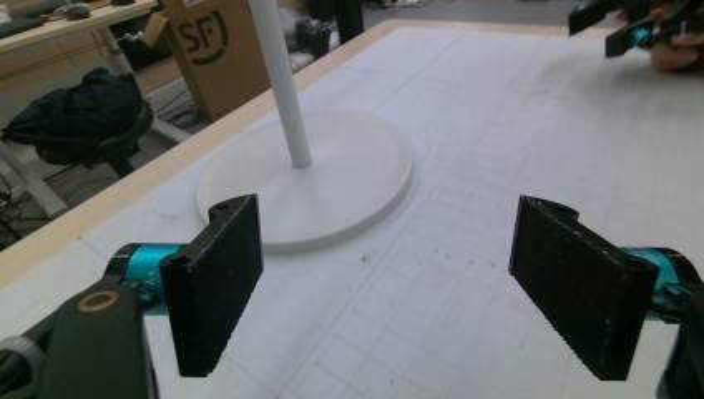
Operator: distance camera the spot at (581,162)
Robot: ~12.3 inches
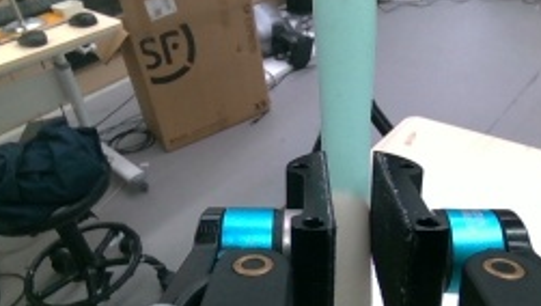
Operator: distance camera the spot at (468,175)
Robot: ~26.4 inches
